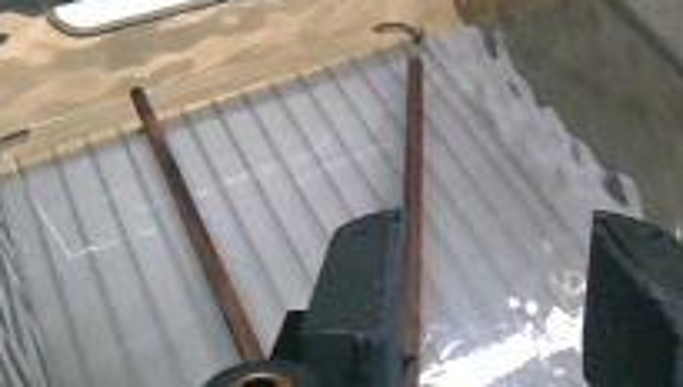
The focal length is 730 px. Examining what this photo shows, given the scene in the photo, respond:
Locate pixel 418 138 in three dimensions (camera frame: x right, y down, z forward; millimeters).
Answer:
(26, -18, 239)

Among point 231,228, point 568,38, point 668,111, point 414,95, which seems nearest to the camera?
point 668,111

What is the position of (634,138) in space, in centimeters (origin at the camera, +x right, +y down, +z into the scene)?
(7.5, -1.4, 17.8)

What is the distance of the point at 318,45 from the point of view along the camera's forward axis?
26.0cm

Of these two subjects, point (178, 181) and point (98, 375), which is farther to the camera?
point (178, 181)

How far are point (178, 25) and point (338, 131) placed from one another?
60 mm

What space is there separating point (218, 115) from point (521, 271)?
11.2cm

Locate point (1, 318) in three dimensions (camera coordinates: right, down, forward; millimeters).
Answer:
(-73, 27, 166)

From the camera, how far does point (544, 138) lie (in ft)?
0.711

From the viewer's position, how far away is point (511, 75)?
8.81 inches

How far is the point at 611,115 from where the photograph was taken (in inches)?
7.22

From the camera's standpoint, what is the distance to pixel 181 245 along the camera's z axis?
0.709 ft

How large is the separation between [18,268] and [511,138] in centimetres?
15.2

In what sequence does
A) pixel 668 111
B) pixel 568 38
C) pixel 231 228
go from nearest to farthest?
pixel 668 111 < pixel 568 38 < pixel 231 228

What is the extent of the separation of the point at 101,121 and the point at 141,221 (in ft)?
0.137

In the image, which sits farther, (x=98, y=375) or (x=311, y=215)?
(x=311, y=215)

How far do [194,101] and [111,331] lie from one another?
0.085 m

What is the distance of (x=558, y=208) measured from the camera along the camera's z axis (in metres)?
0.220

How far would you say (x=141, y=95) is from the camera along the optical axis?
0.802 feet

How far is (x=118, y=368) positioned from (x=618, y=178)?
0.463 feet

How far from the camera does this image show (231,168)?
0.234 metres

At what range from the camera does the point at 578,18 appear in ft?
0.608

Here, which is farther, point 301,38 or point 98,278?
point 301,38
